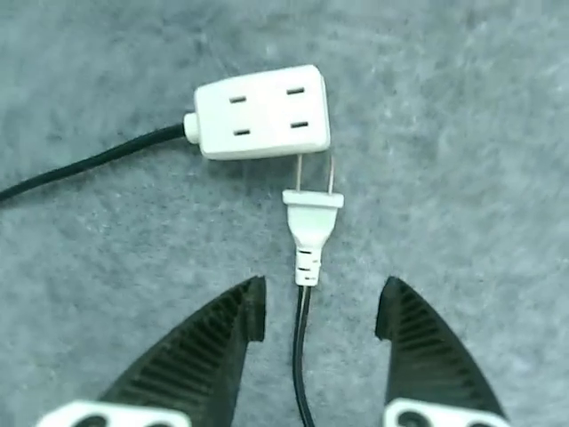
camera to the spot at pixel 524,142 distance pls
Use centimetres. 15.1
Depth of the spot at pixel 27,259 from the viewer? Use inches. 7.4
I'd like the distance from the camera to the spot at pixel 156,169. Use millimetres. 174
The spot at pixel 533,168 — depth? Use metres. 0.151
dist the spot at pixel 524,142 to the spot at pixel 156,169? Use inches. 5.8
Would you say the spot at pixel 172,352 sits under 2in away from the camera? No.
